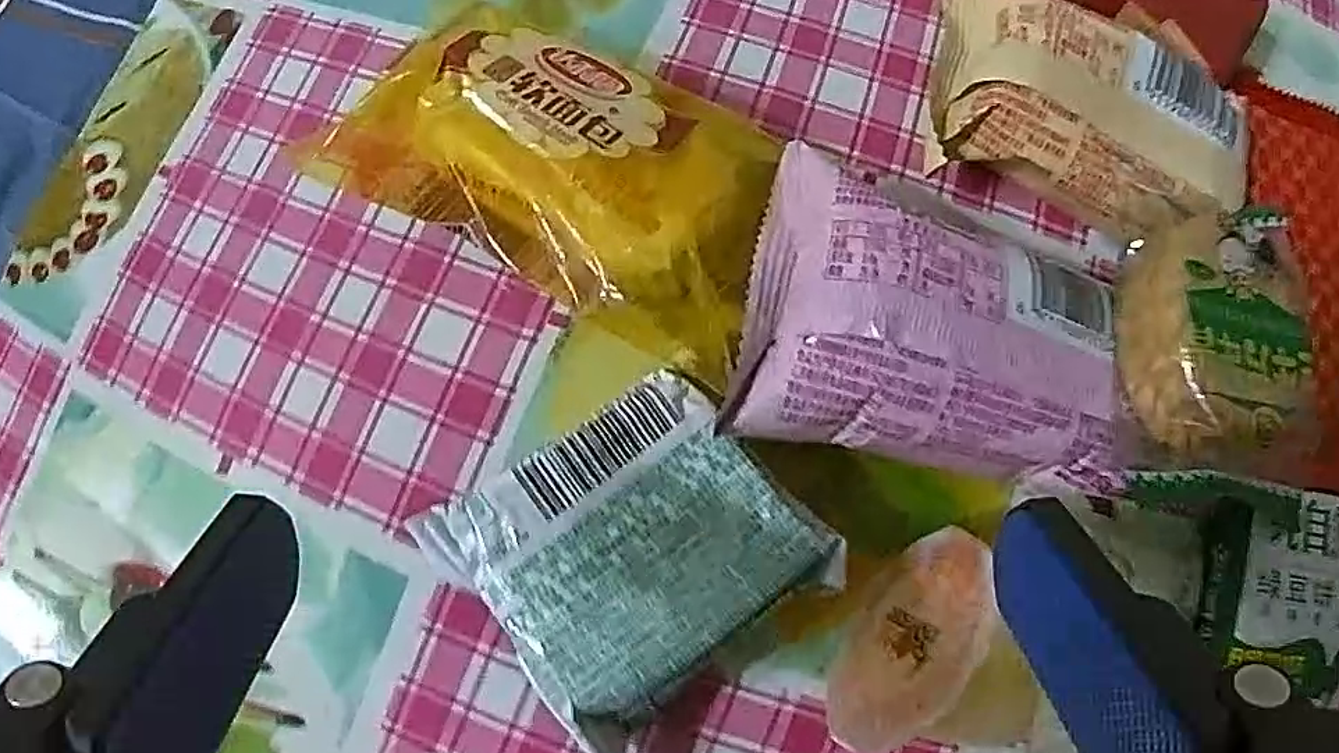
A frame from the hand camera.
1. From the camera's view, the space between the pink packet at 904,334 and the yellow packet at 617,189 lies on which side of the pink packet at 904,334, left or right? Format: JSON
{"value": "left"}
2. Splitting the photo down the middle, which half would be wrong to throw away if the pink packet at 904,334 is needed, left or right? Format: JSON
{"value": "right"}
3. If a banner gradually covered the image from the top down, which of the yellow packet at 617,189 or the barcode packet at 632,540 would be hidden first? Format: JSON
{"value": "the yellow packet"}
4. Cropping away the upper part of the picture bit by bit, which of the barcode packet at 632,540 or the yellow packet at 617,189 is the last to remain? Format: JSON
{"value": "the barcode packet"}
